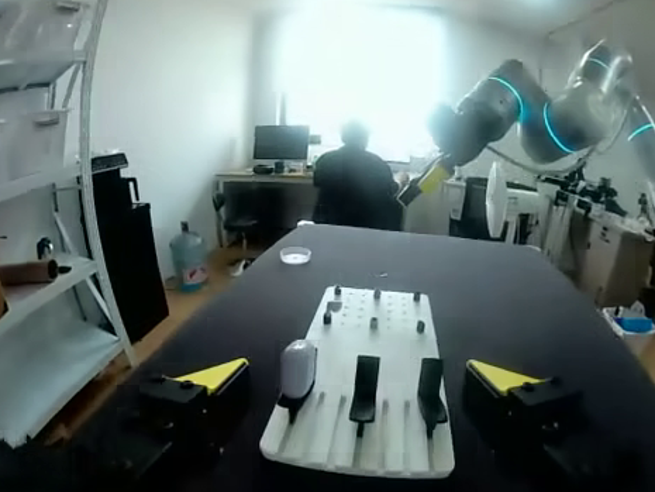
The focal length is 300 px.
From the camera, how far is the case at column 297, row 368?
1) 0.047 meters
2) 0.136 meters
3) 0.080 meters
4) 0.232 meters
4)
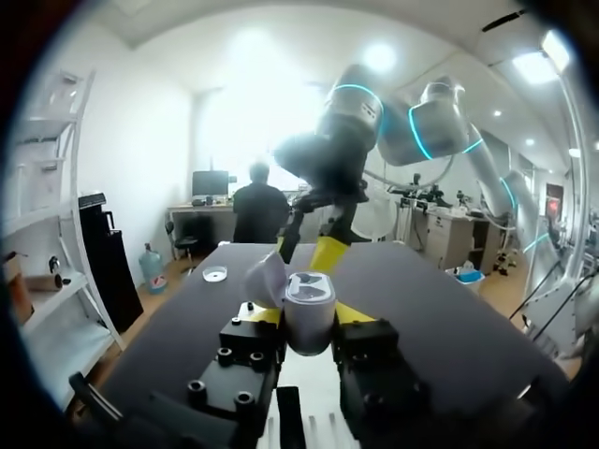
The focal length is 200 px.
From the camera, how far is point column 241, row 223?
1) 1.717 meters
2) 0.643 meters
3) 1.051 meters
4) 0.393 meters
1)
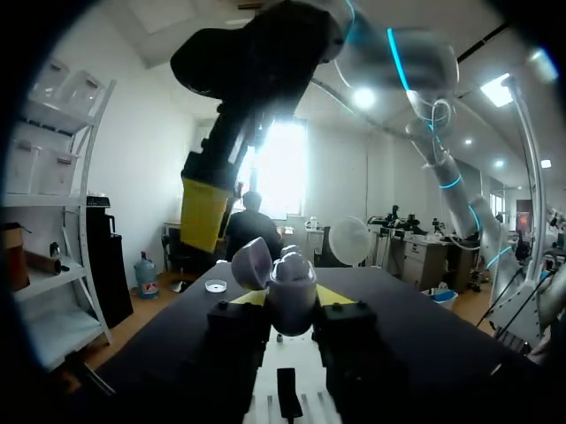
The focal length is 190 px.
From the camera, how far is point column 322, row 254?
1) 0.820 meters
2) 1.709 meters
2)
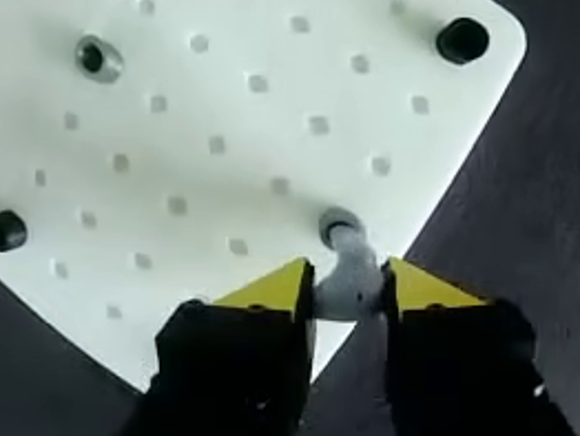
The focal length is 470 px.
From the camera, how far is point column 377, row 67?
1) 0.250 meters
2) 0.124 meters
2)
